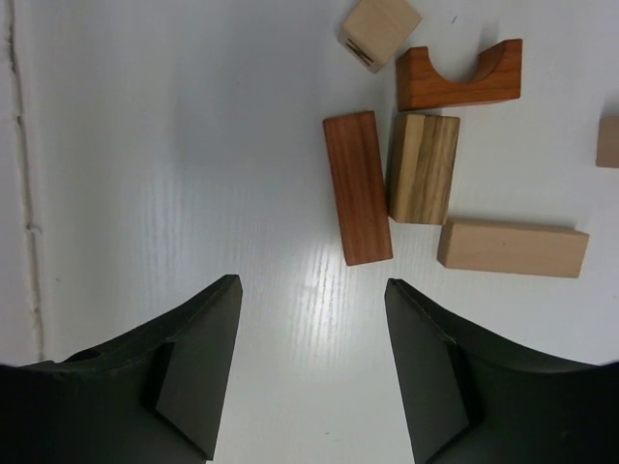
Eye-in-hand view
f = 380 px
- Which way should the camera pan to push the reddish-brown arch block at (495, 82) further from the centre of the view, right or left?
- Left.
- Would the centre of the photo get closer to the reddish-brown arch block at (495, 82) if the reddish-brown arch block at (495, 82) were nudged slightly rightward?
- No.
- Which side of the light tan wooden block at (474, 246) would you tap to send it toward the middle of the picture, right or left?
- Right.
